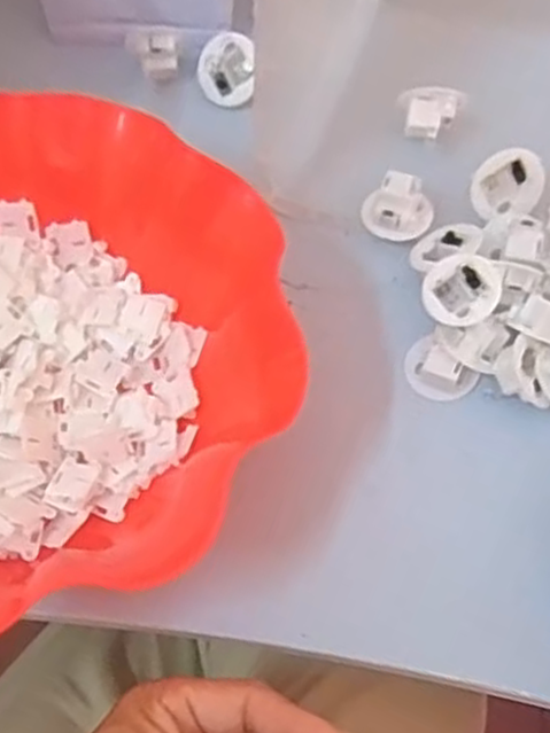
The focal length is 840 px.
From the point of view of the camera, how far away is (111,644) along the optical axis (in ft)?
1.465

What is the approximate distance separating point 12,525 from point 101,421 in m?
0.063

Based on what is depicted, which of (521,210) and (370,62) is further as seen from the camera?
(370,62)

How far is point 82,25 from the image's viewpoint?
0.478m

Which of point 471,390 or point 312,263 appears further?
point 312,263

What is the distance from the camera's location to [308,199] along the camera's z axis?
0.436 meters

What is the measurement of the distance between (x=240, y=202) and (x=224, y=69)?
0.459 ft

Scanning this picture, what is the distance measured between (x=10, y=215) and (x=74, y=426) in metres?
0.102

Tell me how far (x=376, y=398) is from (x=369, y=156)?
0.131 metres

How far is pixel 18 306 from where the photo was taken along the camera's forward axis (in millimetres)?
384

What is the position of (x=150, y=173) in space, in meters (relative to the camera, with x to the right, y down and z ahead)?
(-0.054, -0.080, 0.377)

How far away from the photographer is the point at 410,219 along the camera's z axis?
41.1cm

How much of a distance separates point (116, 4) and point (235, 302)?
8.06 inches

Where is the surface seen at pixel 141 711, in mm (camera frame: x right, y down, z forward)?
(-48, 122, 281)

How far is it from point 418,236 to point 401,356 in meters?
0.059

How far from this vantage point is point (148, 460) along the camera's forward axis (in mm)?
356

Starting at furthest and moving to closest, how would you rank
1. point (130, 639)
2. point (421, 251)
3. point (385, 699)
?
point (130, 639), point (421, 251), point (385, 699)

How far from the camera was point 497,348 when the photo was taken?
1.228 feet

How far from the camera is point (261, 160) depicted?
1.359 feet

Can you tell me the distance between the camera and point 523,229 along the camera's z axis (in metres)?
0.396

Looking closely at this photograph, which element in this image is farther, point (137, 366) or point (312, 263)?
point (312, 263)

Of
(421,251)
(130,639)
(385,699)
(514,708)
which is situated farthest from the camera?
(514,708)

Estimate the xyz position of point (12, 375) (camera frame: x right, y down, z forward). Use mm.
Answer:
(-115, 5, 366)
